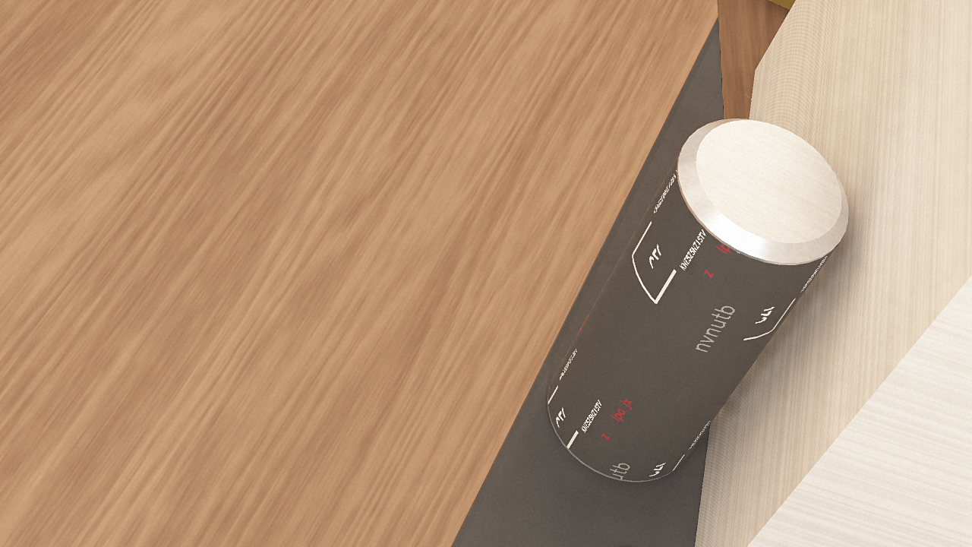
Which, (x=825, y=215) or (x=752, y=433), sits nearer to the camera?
(x=825, y=215)

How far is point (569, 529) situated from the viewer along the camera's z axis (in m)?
0.593

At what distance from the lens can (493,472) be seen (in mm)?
599

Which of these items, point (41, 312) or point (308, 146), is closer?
point (41, 312)

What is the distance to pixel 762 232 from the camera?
50.8 centimetres

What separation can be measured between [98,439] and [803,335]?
1.047 metres

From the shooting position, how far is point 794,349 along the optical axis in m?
0.562

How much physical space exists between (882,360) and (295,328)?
1.184 metres

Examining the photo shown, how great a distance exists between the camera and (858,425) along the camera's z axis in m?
0.489

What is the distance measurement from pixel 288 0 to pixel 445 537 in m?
0.623

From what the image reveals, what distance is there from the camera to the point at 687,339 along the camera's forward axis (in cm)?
54.2

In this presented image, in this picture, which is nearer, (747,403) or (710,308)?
(710,308)

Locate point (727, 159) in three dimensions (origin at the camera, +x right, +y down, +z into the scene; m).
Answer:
(0.070, -0.033, 0.522)

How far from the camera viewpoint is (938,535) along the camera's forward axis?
0.522m

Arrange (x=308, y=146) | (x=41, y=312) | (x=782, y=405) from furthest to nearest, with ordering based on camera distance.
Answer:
(x=308, y=146) > (x=41, y=312) > (x=782, y=405)

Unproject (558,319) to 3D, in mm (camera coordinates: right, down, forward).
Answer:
(69, 44, 1718)

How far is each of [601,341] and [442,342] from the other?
43.23 inches

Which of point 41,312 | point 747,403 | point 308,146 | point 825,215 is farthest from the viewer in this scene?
point 308,146

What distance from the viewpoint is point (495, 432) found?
1.623m

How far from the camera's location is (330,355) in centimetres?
162.3

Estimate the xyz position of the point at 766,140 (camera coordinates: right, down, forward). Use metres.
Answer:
(0.082, -0.039, 0.531)

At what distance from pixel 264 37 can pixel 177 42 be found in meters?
0.090

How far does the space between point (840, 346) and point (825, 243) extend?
30 millimetres
